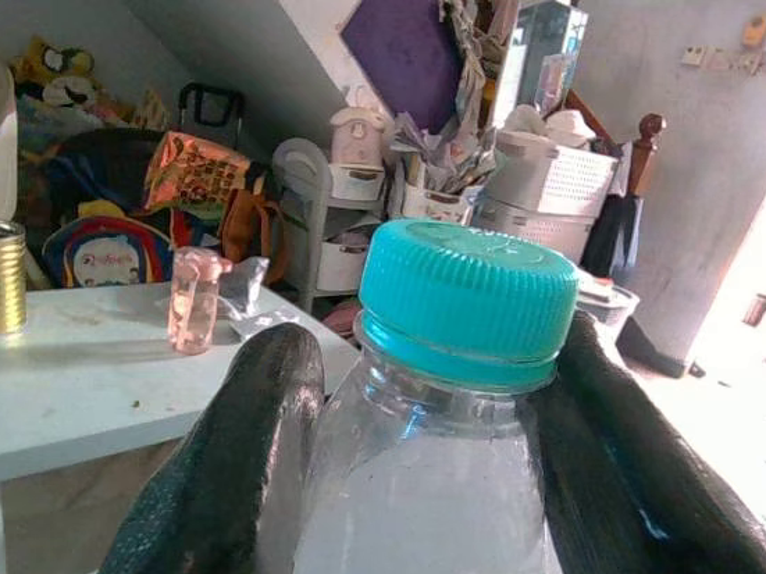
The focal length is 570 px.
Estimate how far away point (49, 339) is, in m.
0.96
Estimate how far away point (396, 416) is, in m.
0.08
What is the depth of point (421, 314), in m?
0.07
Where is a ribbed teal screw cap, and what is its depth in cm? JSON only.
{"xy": [469, 306], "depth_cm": 7.0}
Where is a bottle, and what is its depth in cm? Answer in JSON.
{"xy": [199, 267], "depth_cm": 96.6}
